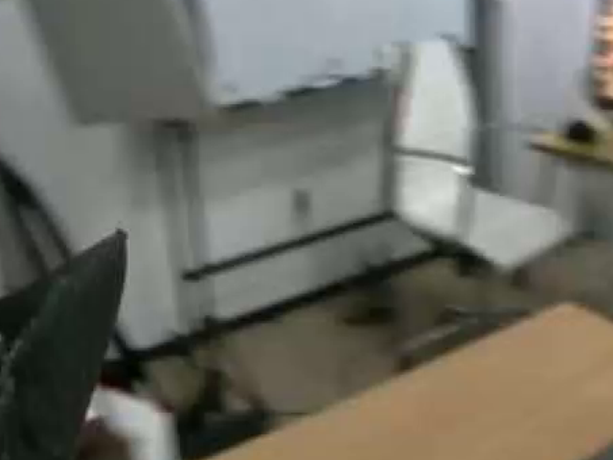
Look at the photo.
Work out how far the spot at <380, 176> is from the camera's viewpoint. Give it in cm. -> 352.5
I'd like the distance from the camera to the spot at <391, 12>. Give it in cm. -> 328.0
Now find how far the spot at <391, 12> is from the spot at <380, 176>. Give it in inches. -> 25.2
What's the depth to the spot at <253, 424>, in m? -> 2.265
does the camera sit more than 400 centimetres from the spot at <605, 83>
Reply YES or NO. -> NO
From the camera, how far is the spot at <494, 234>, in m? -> 2.433
